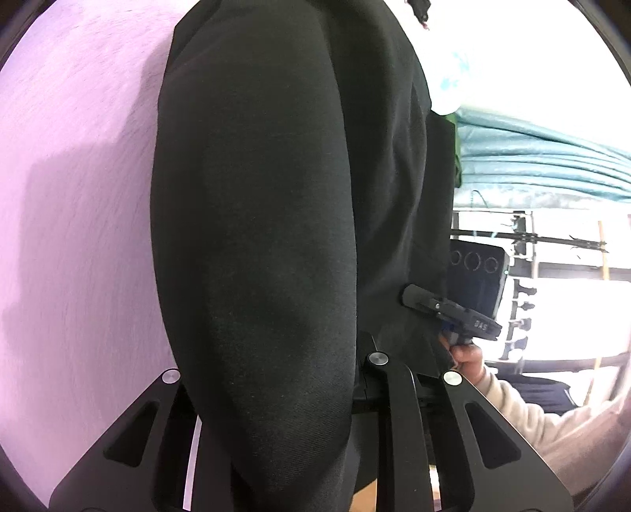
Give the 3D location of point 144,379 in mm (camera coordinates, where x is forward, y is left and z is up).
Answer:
(125, 118, -84)

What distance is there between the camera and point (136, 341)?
123mm

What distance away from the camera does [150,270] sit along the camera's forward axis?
134 millimetres

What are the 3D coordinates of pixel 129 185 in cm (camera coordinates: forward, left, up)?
(11.4, 11.3, 4.5)

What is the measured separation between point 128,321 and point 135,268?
0.04 metres

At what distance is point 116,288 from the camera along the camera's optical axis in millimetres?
113

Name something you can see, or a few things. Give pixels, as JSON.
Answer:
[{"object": "purple blanket", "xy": [71, 197]}, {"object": "large black garment", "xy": [256, 236]}, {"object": "dark rack", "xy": [524, 276]}]

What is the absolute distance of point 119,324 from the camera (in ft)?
0.37

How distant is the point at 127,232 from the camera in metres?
0.12

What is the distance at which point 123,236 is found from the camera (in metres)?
0.12

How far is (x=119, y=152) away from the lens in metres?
0.10

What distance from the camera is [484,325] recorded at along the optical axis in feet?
0.59
